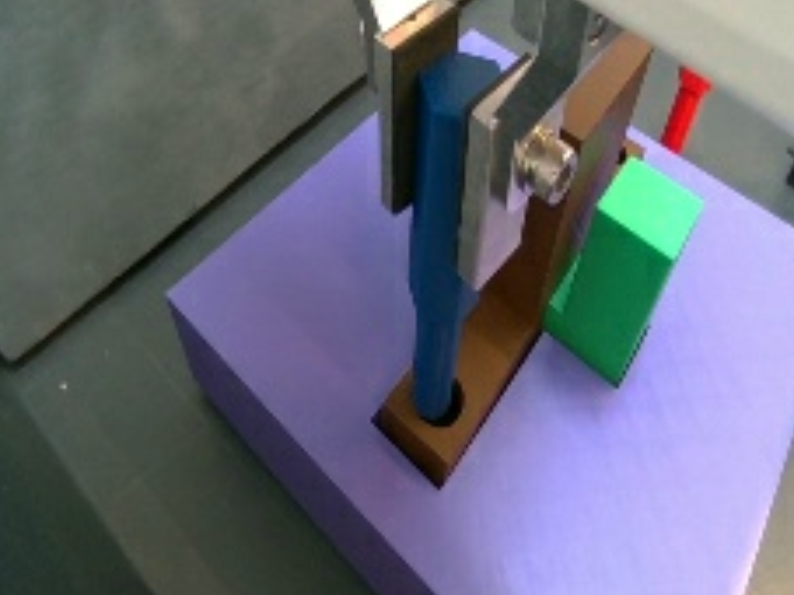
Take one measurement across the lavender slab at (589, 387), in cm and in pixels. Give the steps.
Real size ~ 24.1 cm
Endpoints: (370, 579), (779, 223)
Size in pixels = sqrt((779 - 370)**2 + (579 - 223)**2) = 542 px
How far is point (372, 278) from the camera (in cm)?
24.6
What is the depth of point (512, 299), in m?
0.22
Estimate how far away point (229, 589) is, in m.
0.23
